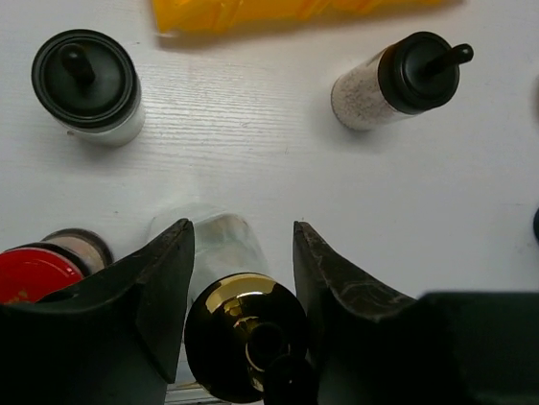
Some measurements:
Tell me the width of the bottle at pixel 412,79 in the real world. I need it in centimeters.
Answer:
About 5.9 cm.
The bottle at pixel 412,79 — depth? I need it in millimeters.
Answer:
Around 289 mm.
